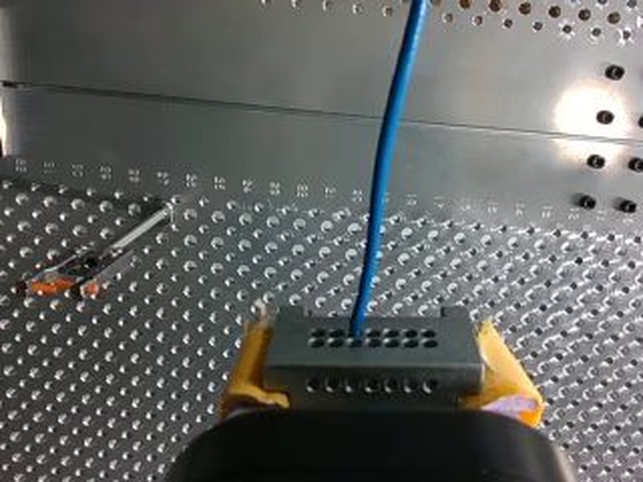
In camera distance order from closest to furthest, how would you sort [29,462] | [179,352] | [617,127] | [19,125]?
[617,127], [19,125], [179,352], [29,462]

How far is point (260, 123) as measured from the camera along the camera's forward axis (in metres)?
0.430

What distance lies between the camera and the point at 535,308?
1.493ft

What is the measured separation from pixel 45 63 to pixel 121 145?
0.232ft

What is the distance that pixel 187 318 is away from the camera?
47.6cm

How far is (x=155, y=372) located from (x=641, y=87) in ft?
1.370

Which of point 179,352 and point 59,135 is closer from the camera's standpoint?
point 59,135

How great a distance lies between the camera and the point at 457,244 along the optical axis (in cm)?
44.5

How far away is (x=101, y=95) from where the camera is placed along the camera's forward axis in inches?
17.04

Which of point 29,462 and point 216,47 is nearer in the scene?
point 216,47

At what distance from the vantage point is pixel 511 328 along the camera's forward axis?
0.465 m

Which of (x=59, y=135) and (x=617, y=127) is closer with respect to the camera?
(x=617, y=127)

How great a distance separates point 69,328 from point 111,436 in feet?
0.325

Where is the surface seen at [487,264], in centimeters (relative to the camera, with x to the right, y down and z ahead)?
(12.6, 1.7, 45.0)

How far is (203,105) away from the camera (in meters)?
0.430

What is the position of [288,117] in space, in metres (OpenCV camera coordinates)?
(-0.023, -0.086, 0.427)

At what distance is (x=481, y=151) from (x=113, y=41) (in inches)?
10.28

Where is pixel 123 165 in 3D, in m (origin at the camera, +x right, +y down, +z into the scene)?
(-0.140, -0.053, 0.444)

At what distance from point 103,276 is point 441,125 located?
24.3 centimetres

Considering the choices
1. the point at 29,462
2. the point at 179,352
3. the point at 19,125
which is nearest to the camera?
the point at 19,125

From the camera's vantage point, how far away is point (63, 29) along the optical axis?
42.1 cm

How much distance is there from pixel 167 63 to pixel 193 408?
0.267m

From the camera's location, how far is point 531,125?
41.8cm
